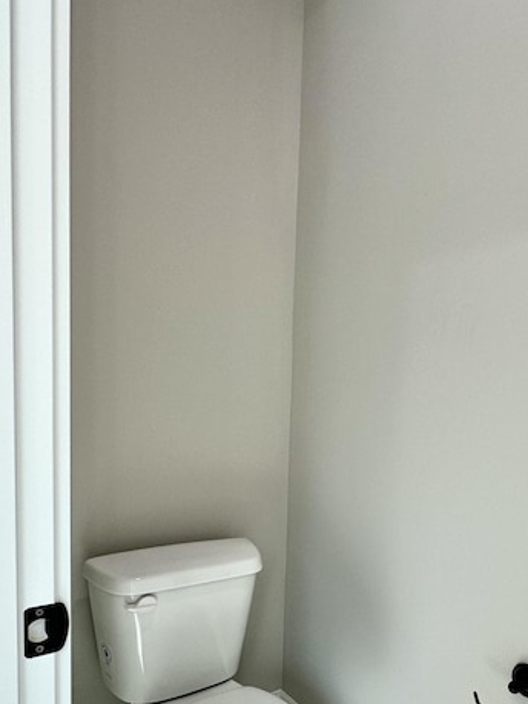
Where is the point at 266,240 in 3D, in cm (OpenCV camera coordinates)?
(2, -32, 178)

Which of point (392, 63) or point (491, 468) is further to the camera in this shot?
point (392, 63)

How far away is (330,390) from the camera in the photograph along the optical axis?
1.63 metres

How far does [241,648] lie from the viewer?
5.33 ft

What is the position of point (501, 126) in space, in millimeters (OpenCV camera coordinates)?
(478, -441, 1178)

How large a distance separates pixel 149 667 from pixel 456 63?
1.54 meters

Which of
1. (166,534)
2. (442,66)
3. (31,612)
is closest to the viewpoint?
(31,612)

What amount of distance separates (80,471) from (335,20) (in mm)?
1383

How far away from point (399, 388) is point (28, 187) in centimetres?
97

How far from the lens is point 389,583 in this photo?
136 cm

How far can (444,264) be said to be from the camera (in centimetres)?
128

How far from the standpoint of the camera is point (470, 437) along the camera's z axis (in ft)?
3.86

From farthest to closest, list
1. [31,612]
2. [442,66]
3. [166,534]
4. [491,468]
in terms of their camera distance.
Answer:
[166,534] → [442,66] → [491,468] → [31,612]

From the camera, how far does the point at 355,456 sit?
1508 mm

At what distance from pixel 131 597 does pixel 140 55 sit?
4.36 feet

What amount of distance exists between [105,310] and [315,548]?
2.91ft

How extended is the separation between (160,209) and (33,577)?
1.17 meters

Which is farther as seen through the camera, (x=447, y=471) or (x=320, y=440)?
(x=320, y=440)

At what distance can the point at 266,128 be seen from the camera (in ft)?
5.85

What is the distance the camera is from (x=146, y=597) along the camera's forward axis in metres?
1.32

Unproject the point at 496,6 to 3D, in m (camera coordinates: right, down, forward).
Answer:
(0.47, -0.67, 1.21)

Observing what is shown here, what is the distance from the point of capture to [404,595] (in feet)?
4.30
